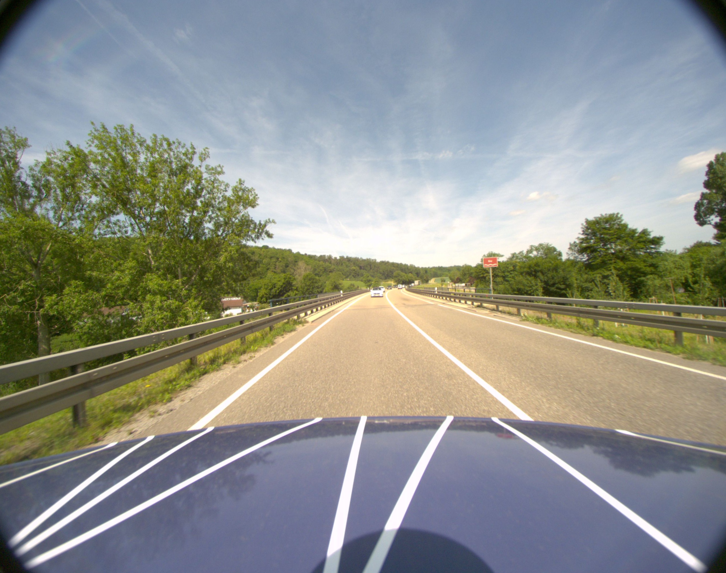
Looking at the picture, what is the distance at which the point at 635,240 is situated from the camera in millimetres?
43841

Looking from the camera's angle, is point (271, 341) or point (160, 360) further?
point (271, 341)

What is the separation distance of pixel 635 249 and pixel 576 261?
27.4ft

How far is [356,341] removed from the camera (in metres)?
7.82

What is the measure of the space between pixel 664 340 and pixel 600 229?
53.7 m

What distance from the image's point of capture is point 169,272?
2507 centimetres

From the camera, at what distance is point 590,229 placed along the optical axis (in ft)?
157

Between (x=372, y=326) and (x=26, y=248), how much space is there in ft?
106

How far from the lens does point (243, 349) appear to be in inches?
267

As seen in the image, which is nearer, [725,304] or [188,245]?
[188,245]

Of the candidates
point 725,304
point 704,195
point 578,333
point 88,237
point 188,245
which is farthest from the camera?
point 704,195

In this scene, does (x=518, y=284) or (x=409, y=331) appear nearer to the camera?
(x=409, y=331)

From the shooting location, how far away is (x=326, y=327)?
10849 millimetres

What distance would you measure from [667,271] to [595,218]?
13925 millimetres

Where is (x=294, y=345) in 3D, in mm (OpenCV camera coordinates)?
(-2074, 1665, 7589)

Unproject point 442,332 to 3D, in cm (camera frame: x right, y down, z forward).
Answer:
(269, 149, 872)

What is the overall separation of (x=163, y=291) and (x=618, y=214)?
66.1 meters

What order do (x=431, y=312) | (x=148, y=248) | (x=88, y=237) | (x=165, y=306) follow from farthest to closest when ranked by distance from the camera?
(x=148, y=248) → (x=88, y=237) → (x=165, y=306) → (x=431, y=312)

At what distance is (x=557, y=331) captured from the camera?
8.36 meters

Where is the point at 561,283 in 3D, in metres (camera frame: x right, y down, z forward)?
(30.86, -0.97, 39.93)

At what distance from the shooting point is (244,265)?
2953 cm

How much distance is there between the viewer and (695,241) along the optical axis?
56803 millimetres

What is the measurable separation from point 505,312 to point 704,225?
93.3m
